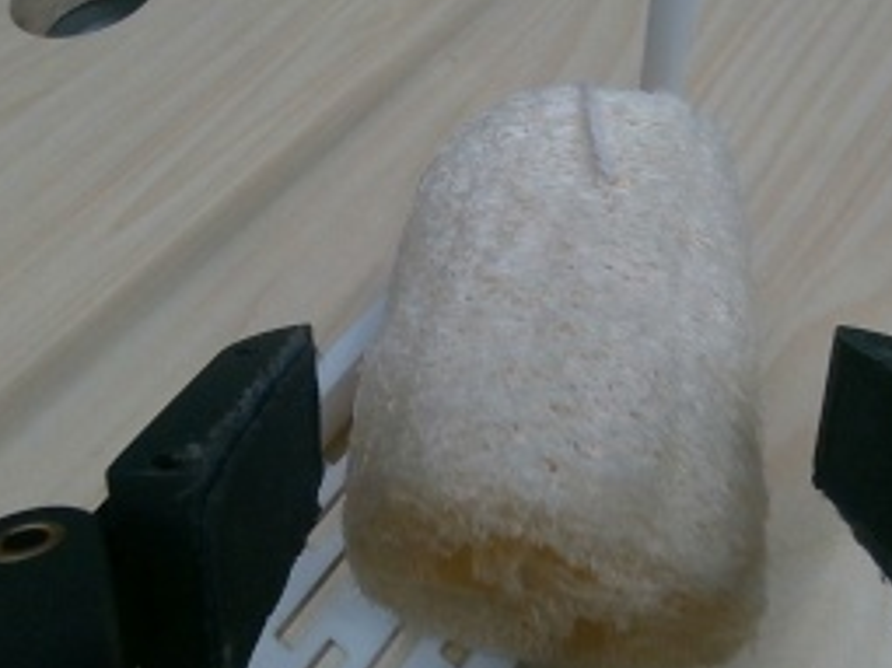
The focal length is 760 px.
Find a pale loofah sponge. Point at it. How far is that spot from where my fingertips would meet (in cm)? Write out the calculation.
Where the fingertips would meet: at (568, 379), depth: about 11.4 cm
Pale loofah sponge: at (557, 505), depth: about 9.4 cm
Ahead = object depth - fingertip depth = 9.4 - 11.4 = -2.0 cm
Right of the fingertips: about -0.3 cm
Down from the fingertips: about 1.4 cm
Total distance = sqrt(ahead^2 + right^2 + down^2) = sqrt((-2.0)^2 + (-0.3)^2 + 1.4^2) = 2.5 cm
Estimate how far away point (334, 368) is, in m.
0.162
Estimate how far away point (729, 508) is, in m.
0.101
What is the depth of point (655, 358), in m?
0.101
